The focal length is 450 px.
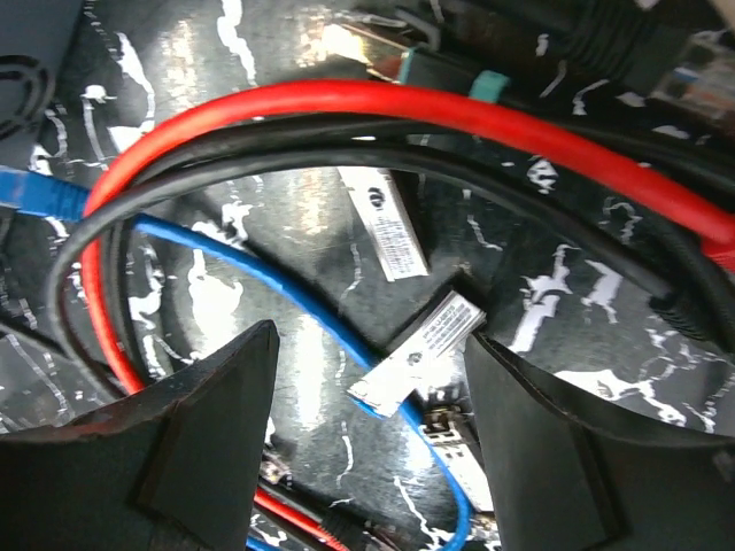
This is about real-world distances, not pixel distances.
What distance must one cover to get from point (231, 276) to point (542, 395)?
123mm

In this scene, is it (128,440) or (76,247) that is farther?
(76,247)

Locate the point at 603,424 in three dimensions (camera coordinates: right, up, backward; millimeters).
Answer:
(37, -23, -72)

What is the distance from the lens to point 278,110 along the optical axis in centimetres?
9.0

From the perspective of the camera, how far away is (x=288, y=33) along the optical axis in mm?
117

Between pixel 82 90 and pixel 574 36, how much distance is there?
0.149 meters

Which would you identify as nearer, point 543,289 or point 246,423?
point 246,423

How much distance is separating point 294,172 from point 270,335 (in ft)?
0.166

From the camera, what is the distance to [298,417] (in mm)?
207

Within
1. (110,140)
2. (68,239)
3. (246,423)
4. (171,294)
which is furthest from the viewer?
(171,294)

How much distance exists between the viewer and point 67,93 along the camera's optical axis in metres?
0.149

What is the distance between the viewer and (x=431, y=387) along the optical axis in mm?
170

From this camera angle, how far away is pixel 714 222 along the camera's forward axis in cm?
8.7

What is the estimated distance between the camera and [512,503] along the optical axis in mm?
95

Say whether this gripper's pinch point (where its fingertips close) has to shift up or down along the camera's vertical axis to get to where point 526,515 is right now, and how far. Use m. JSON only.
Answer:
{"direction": "down", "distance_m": 0.026}

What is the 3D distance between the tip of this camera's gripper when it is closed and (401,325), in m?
0.016

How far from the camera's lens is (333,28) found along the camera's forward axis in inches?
4.00

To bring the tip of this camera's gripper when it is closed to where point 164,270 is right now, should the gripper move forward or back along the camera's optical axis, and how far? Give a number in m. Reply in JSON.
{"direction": "forward", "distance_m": 0.032}

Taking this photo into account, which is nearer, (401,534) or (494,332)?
(494,332)

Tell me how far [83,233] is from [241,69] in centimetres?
6.5

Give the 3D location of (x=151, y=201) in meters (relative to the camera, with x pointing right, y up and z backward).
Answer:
(-0.057, 0.021, -0.116)

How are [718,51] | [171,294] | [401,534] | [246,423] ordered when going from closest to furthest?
[718,51], [246,423], [171,294], [401,534]

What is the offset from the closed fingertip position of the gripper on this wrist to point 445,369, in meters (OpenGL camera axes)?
(0.028, -0.013, -0.014)

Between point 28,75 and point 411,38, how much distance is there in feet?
0.381

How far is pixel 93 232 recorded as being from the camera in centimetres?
12.7

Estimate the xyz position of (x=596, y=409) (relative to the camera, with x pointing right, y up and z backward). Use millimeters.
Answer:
(40, -23, -80)
